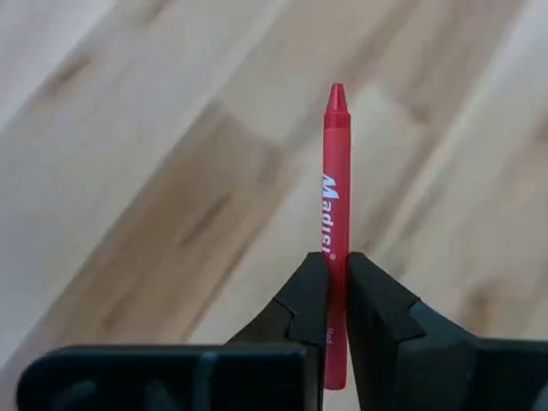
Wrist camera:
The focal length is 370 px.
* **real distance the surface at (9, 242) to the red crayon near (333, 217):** 104mm
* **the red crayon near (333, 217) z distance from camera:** 97mm
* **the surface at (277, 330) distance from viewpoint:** 63mm
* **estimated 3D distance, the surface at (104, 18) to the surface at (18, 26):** 25mm
